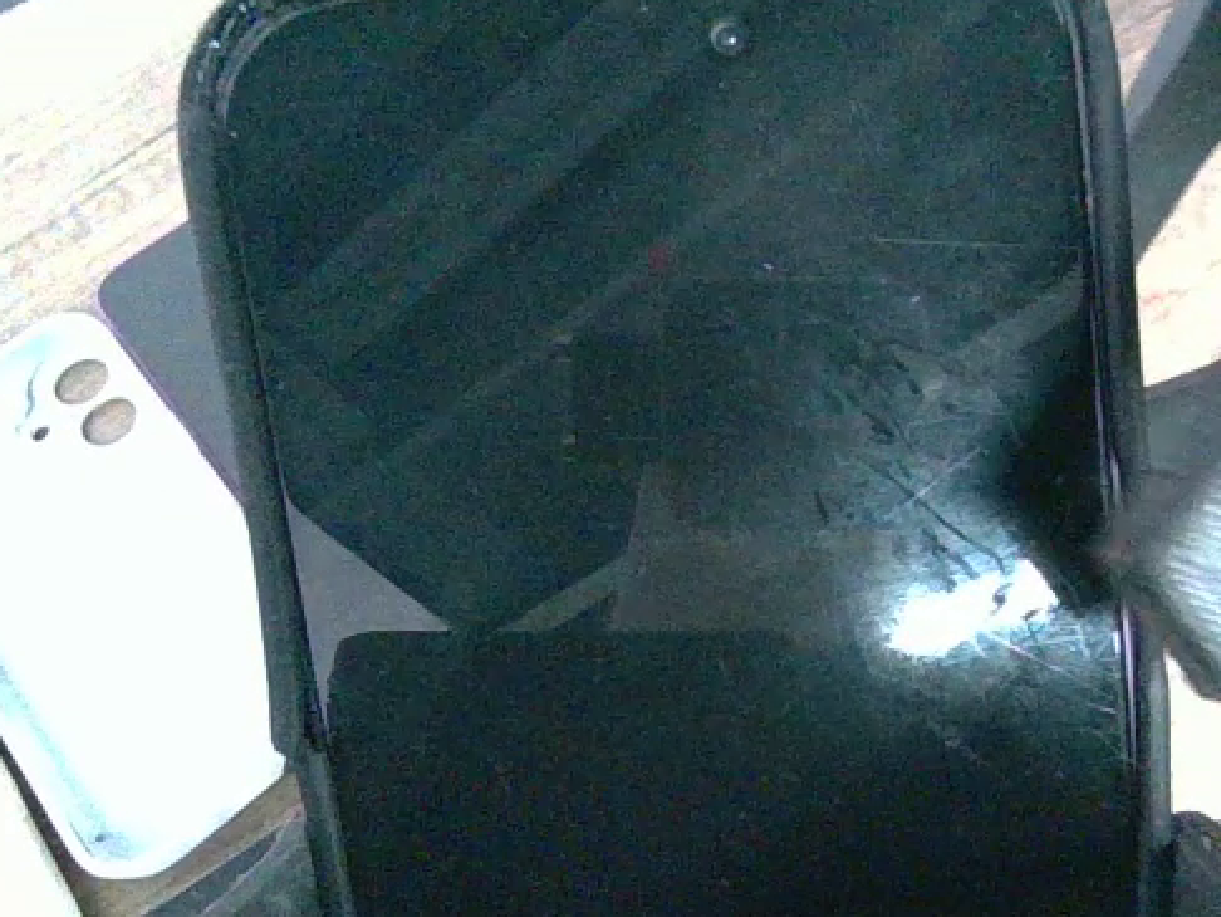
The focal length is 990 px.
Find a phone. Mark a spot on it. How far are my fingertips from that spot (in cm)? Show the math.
Where the fingertips would meet: pixel (744, 877), depth: about 9.5 cm
Phone: pixel (669, 260), depth: about 7.7 cm
Forward = object depth - fingertip depth = 7.7 - 9.5 = -1.8 cm
Right of the fingertips: about -0.6 cm
Down from the fingertips: about -5.5 cm
Distance = sqrt(forward^2 + right^2 + down^2) = sqrt((-1.8)^2 + (-0.6)^2 + (-5.5)^2) = 5.8 cm
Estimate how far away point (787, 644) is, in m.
0.08
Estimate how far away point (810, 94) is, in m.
0.07
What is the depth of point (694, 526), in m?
0.08
